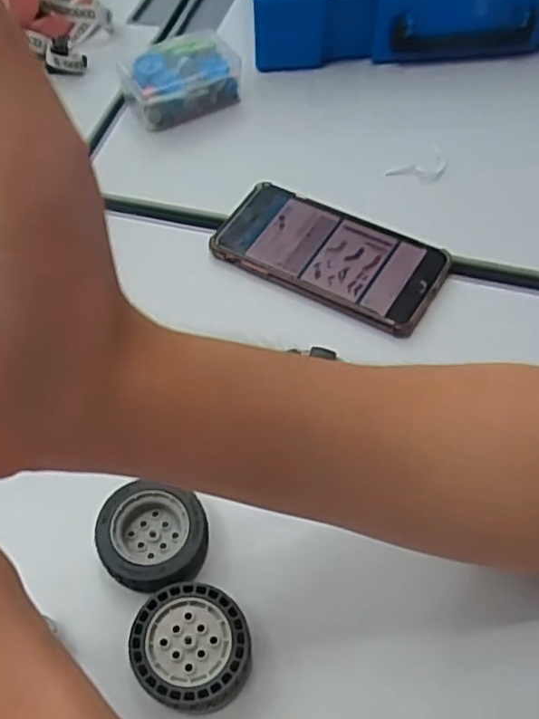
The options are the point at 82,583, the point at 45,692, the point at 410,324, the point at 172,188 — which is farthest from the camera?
the point at 172,188

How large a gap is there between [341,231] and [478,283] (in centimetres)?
10.2

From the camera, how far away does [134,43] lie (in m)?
0.670

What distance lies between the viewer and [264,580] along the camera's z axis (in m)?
0.333

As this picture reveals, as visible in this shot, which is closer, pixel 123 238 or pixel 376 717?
pixel 376 717

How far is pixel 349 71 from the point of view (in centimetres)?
62.2

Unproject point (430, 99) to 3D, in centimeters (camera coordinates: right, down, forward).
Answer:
(13.7, -22.2, 60.6)

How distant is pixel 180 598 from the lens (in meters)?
0.317

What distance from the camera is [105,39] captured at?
0.667m

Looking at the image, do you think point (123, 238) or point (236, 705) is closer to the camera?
point (236, 705)

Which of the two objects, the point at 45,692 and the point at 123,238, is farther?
the point at 123,238

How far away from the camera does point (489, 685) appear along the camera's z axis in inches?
12.67

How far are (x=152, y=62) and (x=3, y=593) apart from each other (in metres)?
0.517

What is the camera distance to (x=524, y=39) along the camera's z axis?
2.001 feet

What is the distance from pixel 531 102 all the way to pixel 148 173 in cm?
33.5

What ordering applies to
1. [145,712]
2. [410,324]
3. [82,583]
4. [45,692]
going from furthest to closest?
[410,324] > [82,583] > [145,712] > [45,692]

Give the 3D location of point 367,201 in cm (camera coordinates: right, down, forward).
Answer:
(8.3, -13.5, 59.8)

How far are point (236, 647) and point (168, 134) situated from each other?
0.439 meters

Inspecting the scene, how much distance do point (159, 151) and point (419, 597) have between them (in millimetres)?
424

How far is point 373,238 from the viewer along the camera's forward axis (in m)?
0.478

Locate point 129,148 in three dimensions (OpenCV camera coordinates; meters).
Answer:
(-0.124, -0.178, 0.570)

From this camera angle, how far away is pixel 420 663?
325 millimetres

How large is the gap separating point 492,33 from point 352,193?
0.174m
